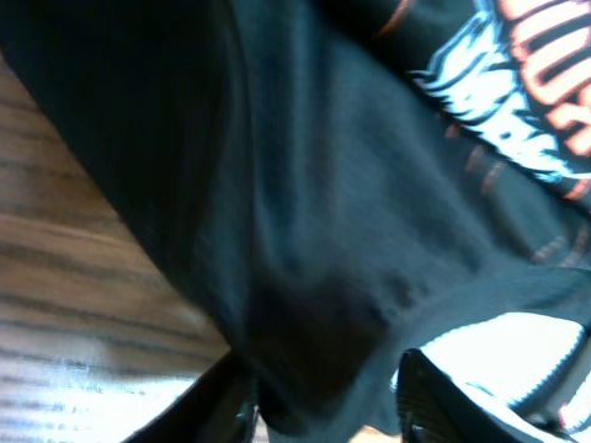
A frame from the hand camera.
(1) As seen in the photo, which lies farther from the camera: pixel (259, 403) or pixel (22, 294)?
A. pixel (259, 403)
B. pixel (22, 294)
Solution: A.
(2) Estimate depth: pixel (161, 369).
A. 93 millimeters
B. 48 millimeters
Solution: A.
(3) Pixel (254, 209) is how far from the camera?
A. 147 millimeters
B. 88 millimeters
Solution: B.
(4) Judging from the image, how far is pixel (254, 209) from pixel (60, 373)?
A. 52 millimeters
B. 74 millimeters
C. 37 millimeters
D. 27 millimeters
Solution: A.
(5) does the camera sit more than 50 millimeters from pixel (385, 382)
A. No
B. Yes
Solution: B.
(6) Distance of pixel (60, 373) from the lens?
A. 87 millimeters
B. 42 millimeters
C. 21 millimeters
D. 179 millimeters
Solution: A.
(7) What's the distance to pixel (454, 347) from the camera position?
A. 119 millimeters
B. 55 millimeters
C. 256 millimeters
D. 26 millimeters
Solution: A.
